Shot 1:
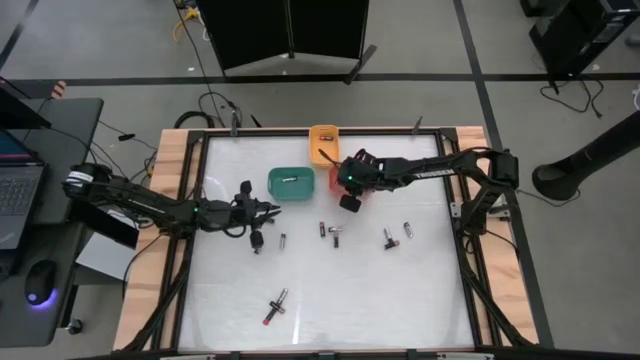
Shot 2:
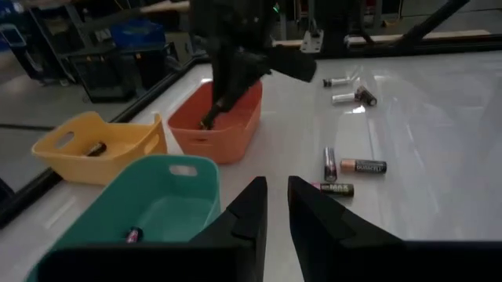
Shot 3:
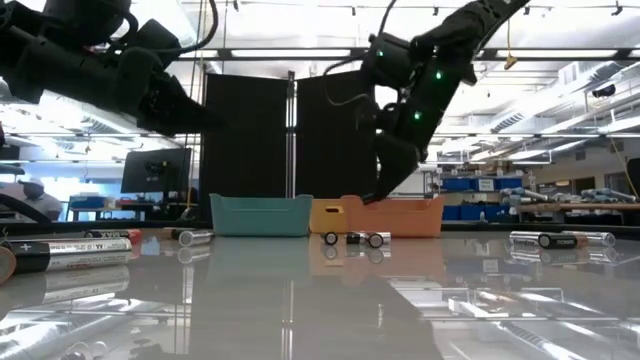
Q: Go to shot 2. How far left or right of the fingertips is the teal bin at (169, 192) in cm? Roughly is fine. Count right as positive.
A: -11
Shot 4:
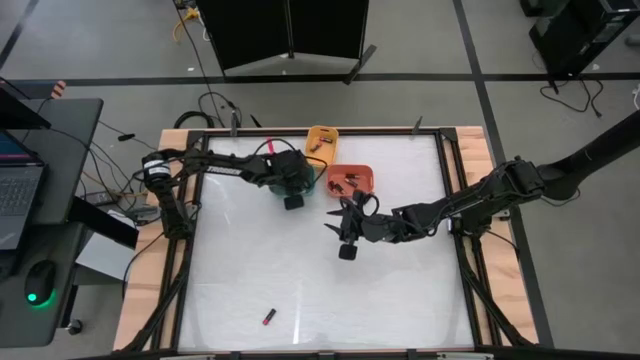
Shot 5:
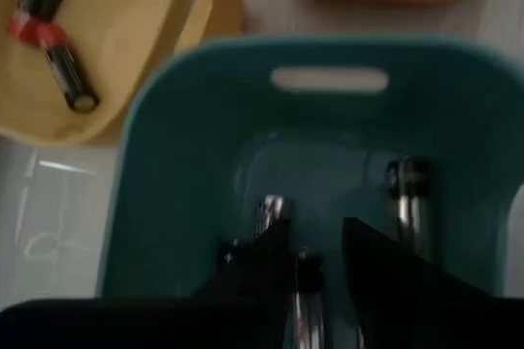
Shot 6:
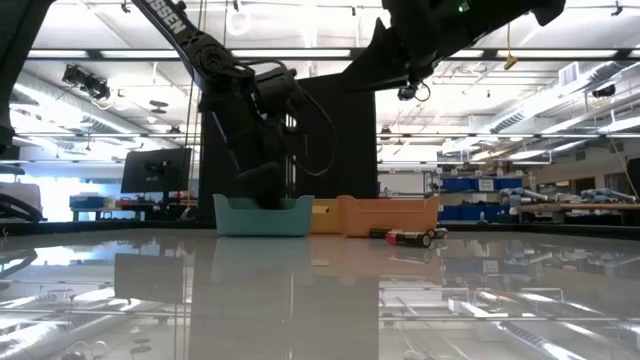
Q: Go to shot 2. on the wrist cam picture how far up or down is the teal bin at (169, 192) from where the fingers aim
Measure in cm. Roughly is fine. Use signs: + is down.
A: 10
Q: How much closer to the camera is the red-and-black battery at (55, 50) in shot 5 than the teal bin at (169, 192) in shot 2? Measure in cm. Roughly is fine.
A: 13
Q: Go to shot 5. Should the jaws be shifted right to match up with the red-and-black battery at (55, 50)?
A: no
